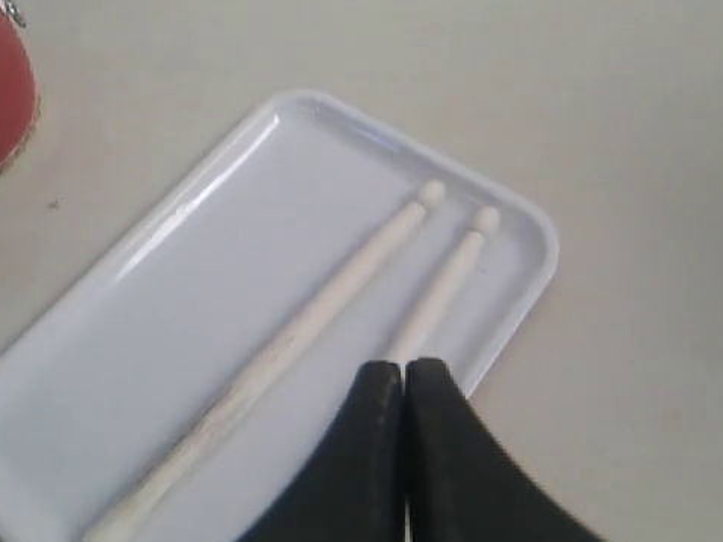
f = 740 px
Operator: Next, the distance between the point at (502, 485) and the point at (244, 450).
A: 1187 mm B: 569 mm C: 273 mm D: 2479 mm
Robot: C
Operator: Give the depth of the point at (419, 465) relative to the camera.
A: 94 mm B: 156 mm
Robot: A
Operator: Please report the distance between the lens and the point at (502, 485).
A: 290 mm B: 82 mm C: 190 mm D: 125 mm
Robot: B
